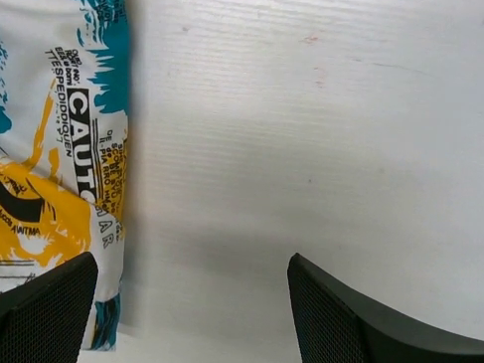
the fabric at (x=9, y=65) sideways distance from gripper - Left 10 centimetres
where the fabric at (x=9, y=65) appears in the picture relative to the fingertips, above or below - Above
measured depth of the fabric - 20 centimetres
